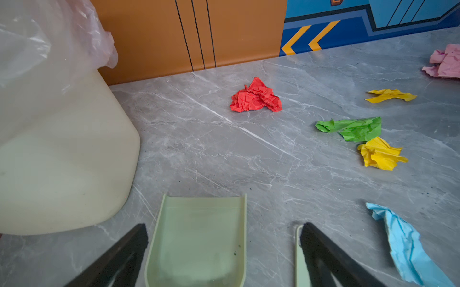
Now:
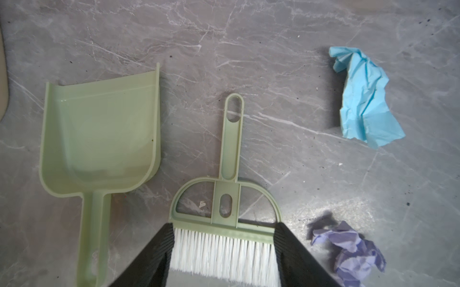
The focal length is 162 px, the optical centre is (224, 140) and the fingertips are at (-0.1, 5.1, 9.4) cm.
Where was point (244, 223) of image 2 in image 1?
out of view
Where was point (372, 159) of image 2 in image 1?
out of view
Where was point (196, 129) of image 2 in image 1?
[271, 250]
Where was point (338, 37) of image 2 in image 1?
[367, 194]
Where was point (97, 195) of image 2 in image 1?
out of view
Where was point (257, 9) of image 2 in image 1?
[308, 169]
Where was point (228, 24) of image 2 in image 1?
[289, 174]
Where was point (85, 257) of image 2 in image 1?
out of view
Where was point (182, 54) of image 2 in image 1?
[258, 189]
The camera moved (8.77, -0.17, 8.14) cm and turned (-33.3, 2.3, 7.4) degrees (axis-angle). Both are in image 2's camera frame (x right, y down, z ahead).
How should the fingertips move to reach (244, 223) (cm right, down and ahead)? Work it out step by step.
In image 1: out of view, so can't triangulate
Depth ~ 15.6 cm
Right of the camera ~ 2.0 cm
Down from the camera ~ 7.5 cm
From the fingertips = (right, down, depth) - fingertips = (2.0, 7.5, 15.6) - (-0.1, 5.1, 9.4) = (2.1, 2.4, 6.2) cm
If I closed now, would that point be between the fingertips? no
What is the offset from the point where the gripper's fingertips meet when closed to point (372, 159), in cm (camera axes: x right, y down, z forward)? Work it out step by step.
In image 1: out of view, so can't triangulate
Depth ~ 14.7 cm
Right of the camera ~ 13.6 cm
Down from the camera ~ 1.6 cm
From the fingertips = (right, down, depth) - fingertips = (13.6, 1.6, 14.7) - (-0.1, 5.1, 9.4) = (13.7, -3.5, 5.3) cm
If I closed now, would that point be between the fingertips? no
